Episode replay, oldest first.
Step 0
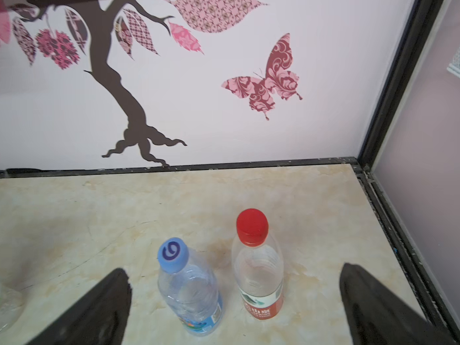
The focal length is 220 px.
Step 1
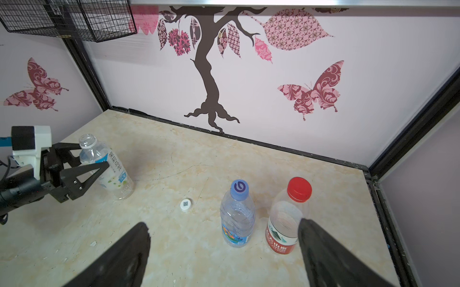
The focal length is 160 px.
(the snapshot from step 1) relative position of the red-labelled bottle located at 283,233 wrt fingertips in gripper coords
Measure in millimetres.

right: 102 / down: 179 / forward: 121

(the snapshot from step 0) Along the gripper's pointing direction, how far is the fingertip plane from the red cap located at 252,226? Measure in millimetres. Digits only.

101

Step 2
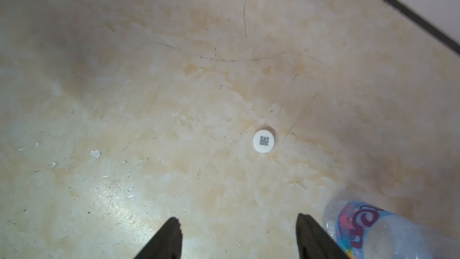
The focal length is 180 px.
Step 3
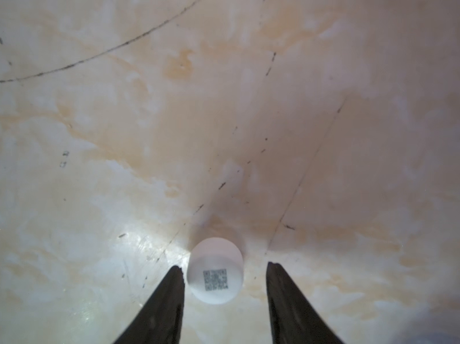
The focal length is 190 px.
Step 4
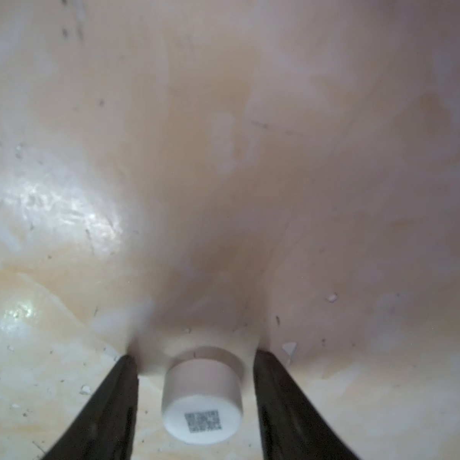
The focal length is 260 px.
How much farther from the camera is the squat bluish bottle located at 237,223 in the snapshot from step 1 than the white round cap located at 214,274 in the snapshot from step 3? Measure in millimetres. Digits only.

199

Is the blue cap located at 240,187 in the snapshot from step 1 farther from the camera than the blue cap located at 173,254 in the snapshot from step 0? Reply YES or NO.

YES

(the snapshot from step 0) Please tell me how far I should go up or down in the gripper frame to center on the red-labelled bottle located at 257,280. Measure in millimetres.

down: 148

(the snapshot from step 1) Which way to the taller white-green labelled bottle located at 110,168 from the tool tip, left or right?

left

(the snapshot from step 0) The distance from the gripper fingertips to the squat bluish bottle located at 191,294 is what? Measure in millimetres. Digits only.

196

